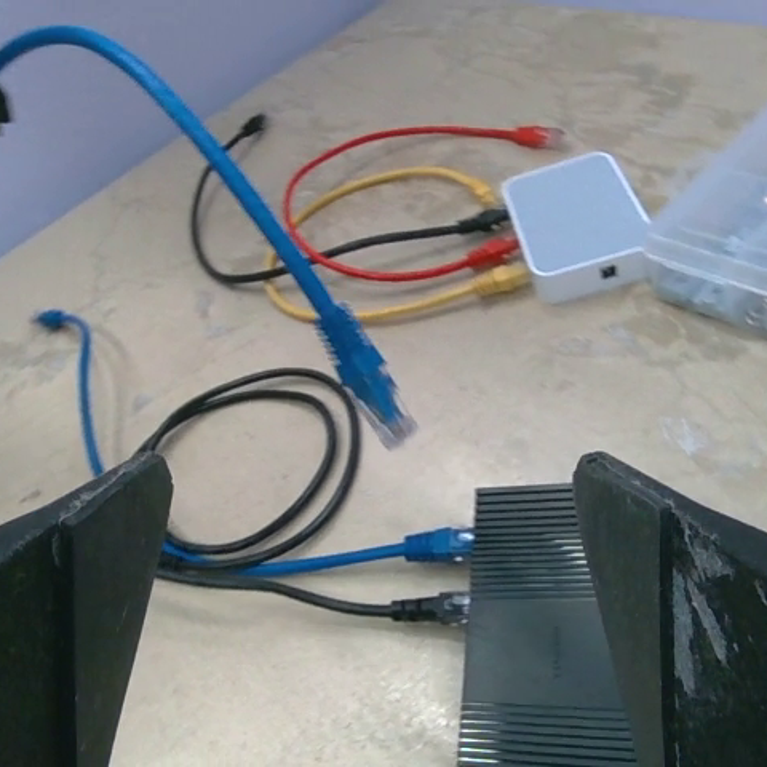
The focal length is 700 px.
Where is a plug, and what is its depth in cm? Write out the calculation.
Location: (443, 544)
Edge pixels: (403, 544), (473, 544)
Size in the image = 473 - 403 = 70 px
Physical size ≈ 3.1 cm
Distance = focal length · physical size / size in the image = 700 · 3.1 / 70 = 31.0 cm
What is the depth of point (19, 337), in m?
0.56
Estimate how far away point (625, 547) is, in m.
0.11
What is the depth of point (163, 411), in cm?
44.3
